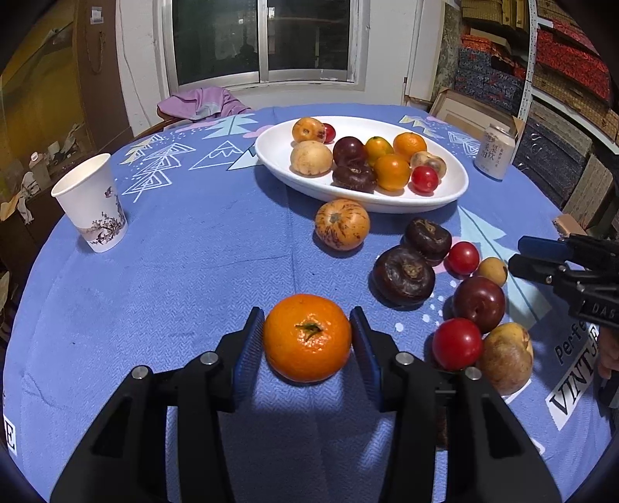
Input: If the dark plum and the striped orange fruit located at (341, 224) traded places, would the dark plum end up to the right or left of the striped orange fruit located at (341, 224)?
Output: Left.
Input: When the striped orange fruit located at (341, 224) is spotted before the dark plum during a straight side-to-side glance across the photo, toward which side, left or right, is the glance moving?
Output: Right.
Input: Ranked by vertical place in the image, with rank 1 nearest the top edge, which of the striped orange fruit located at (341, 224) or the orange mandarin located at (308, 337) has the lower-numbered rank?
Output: The striped orange fruit.
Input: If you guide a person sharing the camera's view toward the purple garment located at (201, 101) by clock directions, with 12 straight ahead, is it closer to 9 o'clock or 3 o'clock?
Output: 9 o'clock.
